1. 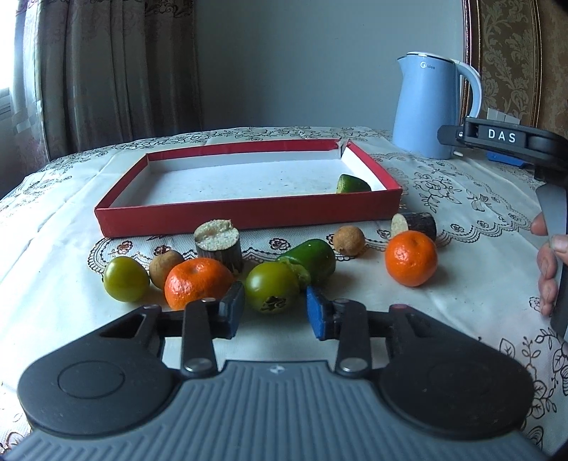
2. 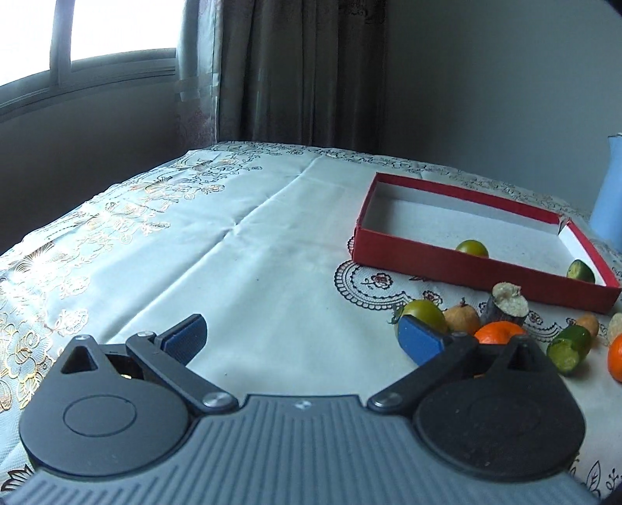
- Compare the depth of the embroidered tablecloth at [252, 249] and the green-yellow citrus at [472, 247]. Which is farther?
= embroidered tablecloth
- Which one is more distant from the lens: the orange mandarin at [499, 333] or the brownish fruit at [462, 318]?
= brownish fruit
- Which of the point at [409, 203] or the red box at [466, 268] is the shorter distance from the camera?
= red box at [466, 268]
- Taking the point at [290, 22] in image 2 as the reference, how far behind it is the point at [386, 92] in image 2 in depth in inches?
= 19.0
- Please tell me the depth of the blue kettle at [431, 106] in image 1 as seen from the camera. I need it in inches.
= 17.4
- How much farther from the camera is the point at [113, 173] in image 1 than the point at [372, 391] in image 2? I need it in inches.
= 9.7
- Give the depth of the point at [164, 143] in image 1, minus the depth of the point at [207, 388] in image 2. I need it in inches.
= 18.4
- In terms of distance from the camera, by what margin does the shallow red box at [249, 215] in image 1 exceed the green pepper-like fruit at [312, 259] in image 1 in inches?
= 2.5
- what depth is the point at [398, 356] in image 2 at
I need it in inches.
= 6.6
